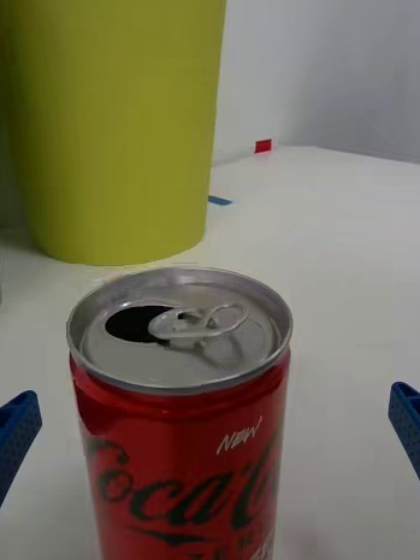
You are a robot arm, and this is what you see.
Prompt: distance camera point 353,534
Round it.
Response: It's 0.17 m away.

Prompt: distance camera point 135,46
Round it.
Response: It's 0.30 m away.

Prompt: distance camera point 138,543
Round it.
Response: It's 0.11 m away.

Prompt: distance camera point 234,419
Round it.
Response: It's 0.09 m away.

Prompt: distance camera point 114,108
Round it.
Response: It's 0.31 m away.

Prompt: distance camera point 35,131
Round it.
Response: It's 0.33 m away.

